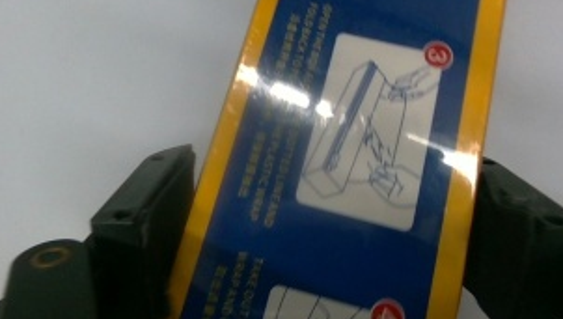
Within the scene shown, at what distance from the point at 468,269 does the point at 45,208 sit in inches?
5.10

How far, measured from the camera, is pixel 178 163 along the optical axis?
0.086 m

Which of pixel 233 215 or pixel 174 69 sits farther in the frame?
pixel 174 69

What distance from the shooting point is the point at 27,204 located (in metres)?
0.136

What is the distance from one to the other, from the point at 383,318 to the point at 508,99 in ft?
0.340

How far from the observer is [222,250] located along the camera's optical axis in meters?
0.077

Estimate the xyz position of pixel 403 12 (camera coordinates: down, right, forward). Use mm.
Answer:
(-30, 25, 82)

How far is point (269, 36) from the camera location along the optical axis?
85mm

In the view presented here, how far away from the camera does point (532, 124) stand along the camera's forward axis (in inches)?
5.49

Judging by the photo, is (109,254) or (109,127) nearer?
(109,254)

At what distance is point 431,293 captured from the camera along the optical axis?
0.074 meters

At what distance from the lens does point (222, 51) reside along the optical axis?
5.82 inches

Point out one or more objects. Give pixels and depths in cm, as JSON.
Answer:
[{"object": "long blue-and-orange cardboard food-wrap box", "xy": [347, 178], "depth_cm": 7.8}]

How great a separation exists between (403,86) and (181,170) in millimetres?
48

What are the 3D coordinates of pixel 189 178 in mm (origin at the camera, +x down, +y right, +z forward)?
(4, -20, 88)

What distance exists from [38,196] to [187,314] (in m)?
0.092

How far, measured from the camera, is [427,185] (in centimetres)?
7.7
